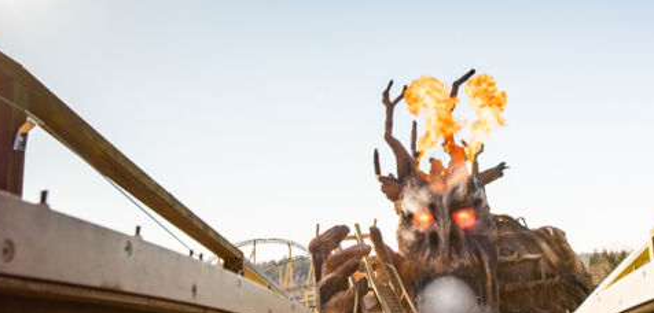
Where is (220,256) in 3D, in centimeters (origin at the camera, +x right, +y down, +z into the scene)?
(-53, 52, 379)

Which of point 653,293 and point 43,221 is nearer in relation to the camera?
point 43,221

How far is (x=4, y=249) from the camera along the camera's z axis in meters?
1.28

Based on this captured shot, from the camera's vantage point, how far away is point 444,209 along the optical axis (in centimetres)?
2464

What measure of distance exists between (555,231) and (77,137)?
87.8 ft

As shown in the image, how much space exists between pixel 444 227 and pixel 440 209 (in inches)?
30.3

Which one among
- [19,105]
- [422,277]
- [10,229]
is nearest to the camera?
[10,229]

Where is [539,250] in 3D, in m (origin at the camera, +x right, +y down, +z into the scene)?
(8.37, 3.69, 26.11)

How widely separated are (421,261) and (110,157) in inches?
883

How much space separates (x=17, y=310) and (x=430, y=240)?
2381cm

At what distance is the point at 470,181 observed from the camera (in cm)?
2531

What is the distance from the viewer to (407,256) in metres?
24.8

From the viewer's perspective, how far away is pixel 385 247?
24.3 m

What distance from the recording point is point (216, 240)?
359cm

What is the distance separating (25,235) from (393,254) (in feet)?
78.1

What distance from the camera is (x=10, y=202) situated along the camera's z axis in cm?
129

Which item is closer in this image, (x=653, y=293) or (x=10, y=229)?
(x=10, y=229)

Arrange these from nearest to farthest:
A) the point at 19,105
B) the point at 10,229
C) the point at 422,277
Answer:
the point at 10,229 < the point at 19,105 < the point at 422,277

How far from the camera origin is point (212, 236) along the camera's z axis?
3555 millimetres

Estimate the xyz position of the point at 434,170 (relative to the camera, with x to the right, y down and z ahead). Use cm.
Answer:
(435, 57, 2679)

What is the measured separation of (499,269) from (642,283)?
2303cm

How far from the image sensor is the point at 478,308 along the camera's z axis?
23560 millimetres
